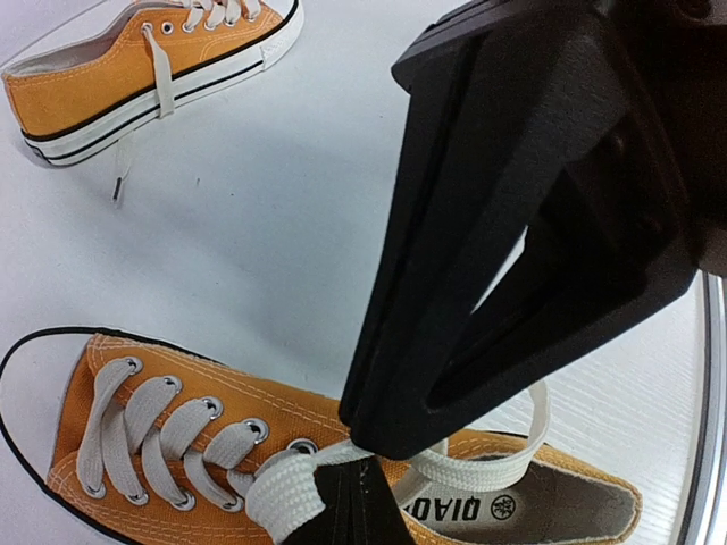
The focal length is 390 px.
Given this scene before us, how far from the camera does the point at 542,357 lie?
67mm

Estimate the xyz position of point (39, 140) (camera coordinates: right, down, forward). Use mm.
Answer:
(-197, -79, 178)

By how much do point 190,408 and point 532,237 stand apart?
0.359 ft

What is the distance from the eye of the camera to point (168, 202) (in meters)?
0.203

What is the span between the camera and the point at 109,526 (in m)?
0.098

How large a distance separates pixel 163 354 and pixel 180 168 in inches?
5.27

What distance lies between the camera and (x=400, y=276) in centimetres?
6.6

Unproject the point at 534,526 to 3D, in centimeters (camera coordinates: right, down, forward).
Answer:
(7.8, 11.2, 12.8)

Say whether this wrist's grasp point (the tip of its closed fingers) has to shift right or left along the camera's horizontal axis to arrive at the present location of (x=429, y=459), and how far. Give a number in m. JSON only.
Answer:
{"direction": "right", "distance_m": 0.018}

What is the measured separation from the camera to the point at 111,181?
0.205 metres

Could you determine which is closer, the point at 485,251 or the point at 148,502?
the point at 485,251

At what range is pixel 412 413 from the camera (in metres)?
0.066

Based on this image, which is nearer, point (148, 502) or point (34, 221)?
point (148, 502)

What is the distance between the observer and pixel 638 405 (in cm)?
18.4

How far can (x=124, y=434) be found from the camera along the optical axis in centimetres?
10.2

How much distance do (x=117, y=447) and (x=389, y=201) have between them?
7.35 inches

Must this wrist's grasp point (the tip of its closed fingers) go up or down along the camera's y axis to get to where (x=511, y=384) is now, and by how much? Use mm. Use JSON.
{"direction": "up", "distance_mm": 29}

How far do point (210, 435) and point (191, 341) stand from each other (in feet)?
0.248

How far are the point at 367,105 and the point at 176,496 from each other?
0.264 m

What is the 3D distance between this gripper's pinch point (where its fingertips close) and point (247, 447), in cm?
3.1

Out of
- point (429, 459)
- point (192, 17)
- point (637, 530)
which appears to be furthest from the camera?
point (192, 17)

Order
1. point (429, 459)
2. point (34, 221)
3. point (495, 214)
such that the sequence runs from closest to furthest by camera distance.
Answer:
point (495, 214) < point (429, 459) < point (34, 221)

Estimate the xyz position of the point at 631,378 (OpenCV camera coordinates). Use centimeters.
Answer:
(17.3, 7.1, 19.2)

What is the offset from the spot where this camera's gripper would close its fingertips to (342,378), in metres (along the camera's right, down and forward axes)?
(-0.006, 0.000, 0.078)

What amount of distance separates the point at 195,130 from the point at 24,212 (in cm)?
12.9

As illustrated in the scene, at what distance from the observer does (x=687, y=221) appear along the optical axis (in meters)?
0.054

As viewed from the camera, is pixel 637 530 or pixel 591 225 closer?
pixel 591 225
